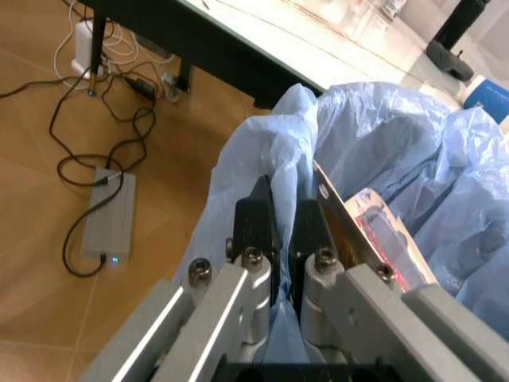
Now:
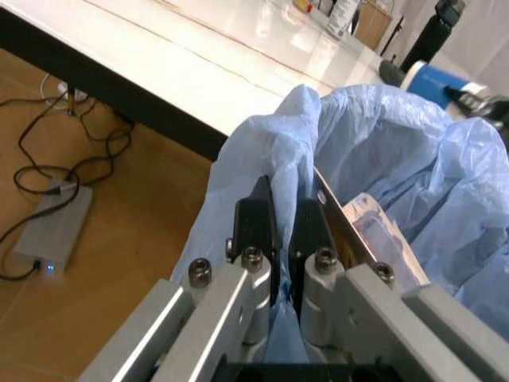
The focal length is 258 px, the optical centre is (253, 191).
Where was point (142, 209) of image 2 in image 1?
[182, 190]
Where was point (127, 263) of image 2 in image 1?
[181, 245]
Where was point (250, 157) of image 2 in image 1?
moved
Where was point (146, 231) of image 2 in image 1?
[190, 211]
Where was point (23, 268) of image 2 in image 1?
[92, 264]
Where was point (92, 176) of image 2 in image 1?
[129, 160]
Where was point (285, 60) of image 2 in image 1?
[393, 62]
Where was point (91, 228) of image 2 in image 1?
[140, 214]
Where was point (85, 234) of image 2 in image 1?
[137, 222]
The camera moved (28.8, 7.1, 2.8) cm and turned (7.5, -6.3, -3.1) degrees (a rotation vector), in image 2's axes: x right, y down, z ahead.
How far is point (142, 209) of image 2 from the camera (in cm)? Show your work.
Match in image 1: (182, 190)
Lens distortion: small
With the camera's turn undone = (182, 190) rotated by (-7.5, 6.3, 3.1) degrees = (211, 221)
Disparity in x = 211 - 142 = 69 px
Pixels from centre = 211 - 253 = -42 px
Depth = (focal length * move right - pixels from centre * move ahead) / disparity = (258 * 28.8 - (-42) * 2.8) / 69 = (7430.4 - (-117.6)) / 69 = 7548 / 69 = 109.4 cm
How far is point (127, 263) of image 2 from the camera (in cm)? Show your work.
Match in image 1: (181, 245)
Lens distortion: small, but non-square pixels can throw off triangulation
Estimated depth ≈ 95.2 cm
